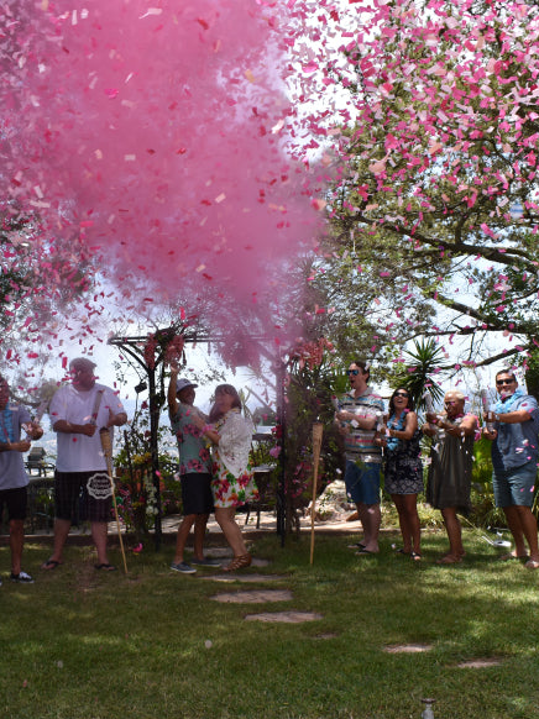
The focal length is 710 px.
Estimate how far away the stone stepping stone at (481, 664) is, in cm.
351.4
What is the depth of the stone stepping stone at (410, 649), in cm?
378.1
